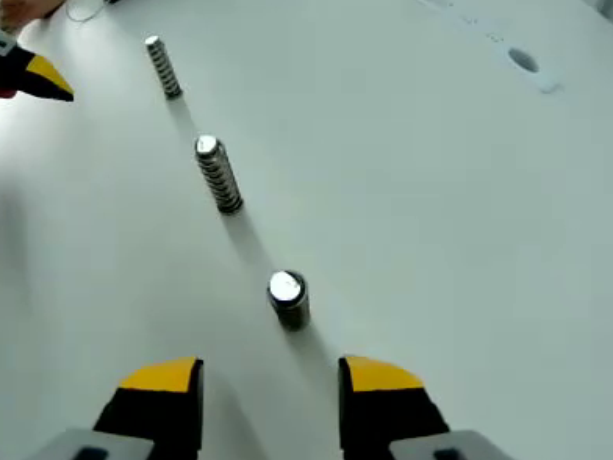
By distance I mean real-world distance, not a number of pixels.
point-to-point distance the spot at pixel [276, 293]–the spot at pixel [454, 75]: 25.3 centimetres
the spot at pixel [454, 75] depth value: 25.0 centimetres
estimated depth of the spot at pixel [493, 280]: 17.1 centimetres
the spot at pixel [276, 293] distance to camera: 11.5 centimetres
